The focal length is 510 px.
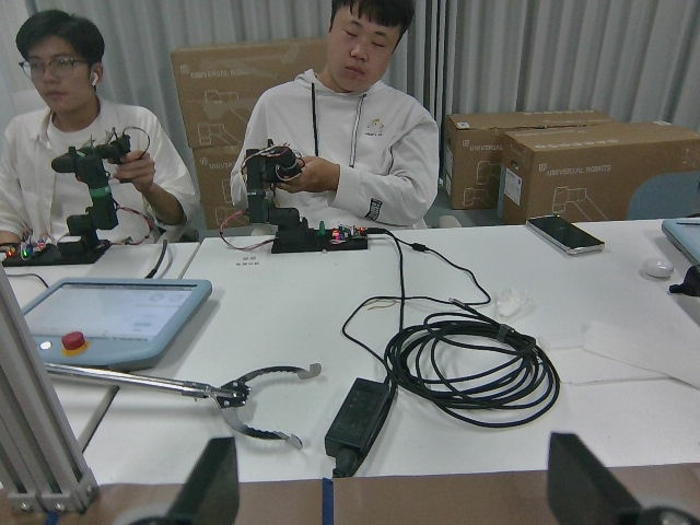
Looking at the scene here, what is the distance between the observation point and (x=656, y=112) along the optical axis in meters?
3.19

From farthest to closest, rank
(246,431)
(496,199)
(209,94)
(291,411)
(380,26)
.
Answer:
(496,199) → (209,94) → (380,26) → (291,411) → (246,431)

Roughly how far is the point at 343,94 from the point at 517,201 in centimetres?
156.6

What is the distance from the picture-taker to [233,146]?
2.77 metres

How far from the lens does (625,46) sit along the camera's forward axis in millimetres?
3014

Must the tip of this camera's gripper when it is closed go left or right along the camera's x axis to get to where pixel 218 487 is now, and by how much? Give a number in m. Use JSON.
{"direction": "left", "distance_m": 0.045}

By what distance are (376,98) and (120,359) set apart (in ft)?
3.14

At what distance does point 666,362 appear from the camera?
2.267 feet

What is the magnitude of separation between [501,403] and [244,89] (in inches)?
94.63

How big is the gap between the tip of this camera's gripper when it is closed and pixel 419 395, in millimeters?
512

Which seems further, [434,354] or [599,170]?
[599,170]

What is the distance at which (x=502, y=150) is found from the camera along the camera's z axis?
2837mm

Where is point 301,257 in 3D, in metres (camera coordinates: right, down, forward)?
(-0.101, -0.010, 1.010)

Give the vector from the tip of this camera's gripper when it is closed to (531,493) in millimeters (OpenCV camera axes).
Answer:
(144, 144, 282)

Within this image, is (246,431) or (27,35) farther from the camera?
(27,35)

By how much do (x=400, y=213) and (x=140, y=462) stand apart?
900mm

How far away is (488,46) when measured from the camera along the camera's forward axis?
3017 millimetres

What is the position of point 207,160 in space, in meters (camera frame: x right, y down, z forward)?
(-0.795, -0.561, 2.791)

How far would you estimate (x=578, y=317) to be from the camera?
792mm

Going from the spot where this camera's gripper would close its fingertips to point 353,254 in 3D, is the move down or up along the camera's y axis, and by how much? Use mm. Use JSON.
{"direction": "up", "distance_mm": 74}

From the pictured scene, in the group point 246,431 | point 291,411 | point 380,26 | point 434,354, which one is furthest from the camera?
point 380,26

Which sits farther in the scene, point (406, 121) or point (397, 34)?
point (406, 121)

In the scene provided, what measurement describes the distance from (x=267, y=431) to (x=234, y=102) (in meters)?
2.37

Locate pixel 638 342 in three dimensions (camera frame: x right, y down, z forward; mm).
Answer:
(412, 116, 731)

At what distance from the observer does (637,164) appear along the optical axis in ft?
8.21

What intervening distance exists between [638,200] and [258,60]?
2056 millimetres

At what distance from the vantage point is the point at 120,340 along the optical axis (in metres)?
0.74
